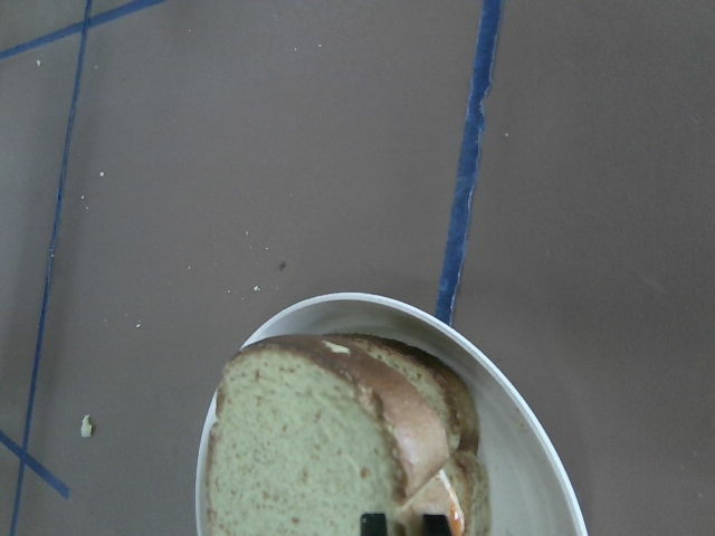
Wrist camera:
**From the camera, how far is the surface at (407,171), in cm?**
~24.9 cm

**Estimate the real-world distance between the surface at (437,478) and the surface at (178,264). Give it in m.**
~0.250 m

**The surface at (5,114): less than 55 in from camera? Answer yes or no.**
yes

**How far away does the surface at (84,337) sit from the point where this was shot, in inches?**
~16.7 in

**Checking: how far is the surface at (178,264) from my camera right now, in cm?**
~35.5 cm

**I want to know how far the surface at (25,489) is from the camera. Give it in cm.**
~46.9 cm

